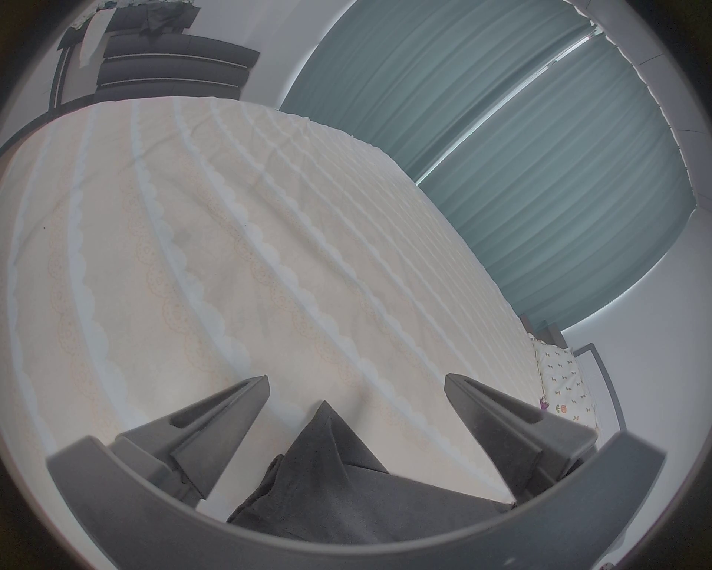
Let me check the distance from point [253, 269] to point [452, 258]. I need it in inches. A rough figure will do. Roughly 24 in in a straight line.
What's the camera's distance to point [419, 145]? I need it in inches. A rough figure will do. Around 45 in.
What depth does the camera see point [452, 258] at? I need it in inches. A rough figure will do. The depth is 23 in.
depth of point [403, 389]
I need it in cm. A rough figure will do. I'd say 18 cm.
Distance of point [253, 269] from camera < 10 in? yep
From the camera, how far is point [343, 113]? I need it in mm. Somewhere near 1243 mm.
